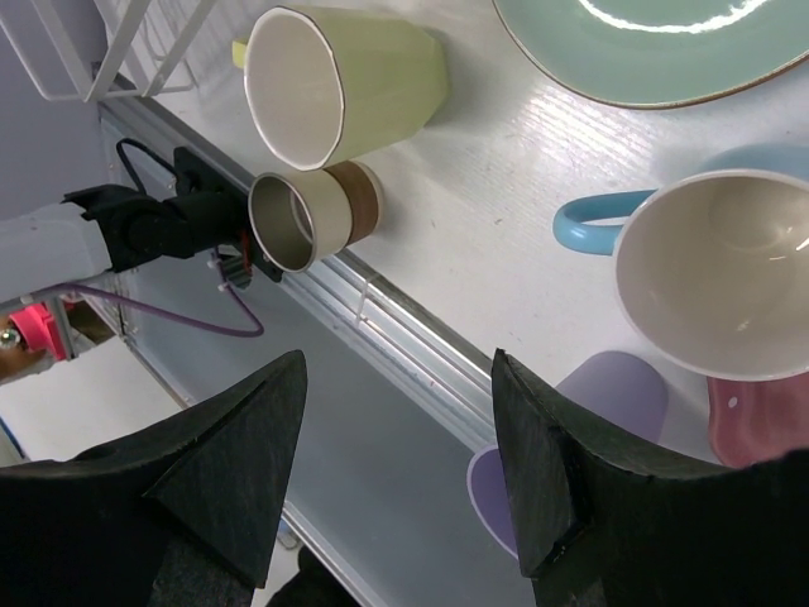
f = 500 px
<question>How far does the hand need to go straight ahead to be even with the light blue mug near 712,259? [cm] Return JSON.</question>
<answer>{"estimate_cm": 10}</answer>
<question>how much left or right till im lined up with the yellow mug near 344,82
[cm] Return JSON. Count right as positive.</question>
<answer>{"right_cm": -3}</answer>
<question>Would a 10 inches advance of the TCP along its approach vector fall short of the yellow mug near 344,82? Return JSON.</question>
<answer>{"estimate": false}</answer>
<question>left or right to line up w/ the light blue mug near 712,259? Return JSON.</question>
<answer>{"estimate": "right"}</answer>
